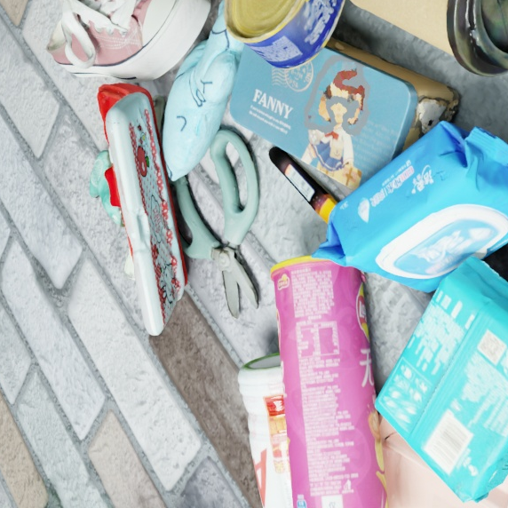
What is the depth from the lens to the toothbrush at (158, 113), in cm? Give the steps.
Opposite edges: (159, 97), (129, 277)
Real size across the view ≈ 18.2 cm
Apparent size = √((159 − 129)² + (277 − 97)²) = 182 px
Focal length ≈ 810 px
Distance = focal length × real size / apparent size = 810 × 18.2 / 182 = 81.0 cm
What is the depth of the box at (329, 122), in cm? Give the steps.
Opposite edges: (241, 56), (426, 133)
Real size across the view ≈ 14.9 cm
Apparent size = √((426 − 241)² + (133 − 56)²) = 200 px
Distance = focal length × real size / apparent size = 810 × 14.9 / 200 = 60.3 cm
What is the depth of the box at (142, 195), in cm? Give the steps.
Opposite edges: (113, 83), (164, 328)
Real size across the view ≈ 22.1 cm
Apparent size = √((164 − 113)² + (328 − 83)²) = 250 px
Distance = focal length × real size / apparent size = 810 × 22.1 / 250 = 71.6 cm
